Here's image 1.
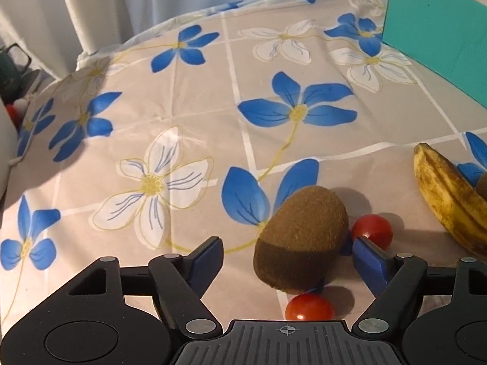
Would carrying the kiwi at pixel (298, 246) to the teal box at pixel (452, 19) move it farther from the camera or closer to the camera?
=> Farther
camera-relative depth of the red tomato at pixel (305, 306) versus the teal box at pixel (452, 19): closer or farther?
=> Closer
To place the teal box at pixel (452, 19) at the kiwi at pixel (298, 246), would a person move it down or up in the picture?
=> Down
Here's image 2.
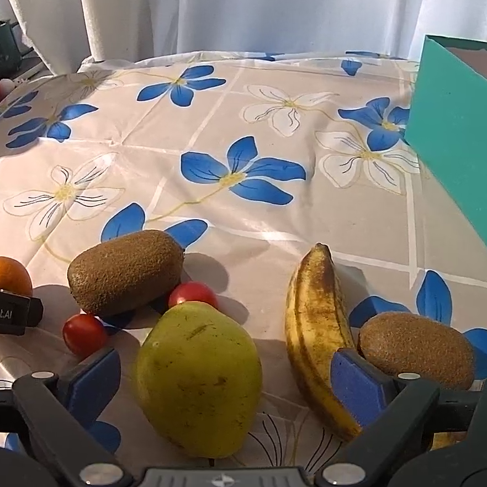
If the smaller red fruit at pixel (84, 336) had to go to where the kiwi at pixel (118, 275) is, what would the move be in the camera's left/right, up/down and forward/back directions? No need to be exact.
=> 2cm to the right / 3cm up / 1cm forward
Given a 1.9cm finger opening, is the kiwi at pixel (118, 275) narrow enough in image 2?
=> No
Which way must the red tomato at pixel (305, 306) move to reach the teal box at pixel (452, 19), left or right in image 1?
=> Right
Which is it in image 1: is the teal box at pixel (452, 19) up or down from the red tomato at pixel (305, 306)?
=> Up
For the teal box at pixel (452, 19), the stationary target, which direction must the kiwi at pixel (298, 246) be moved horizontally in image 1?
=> Right
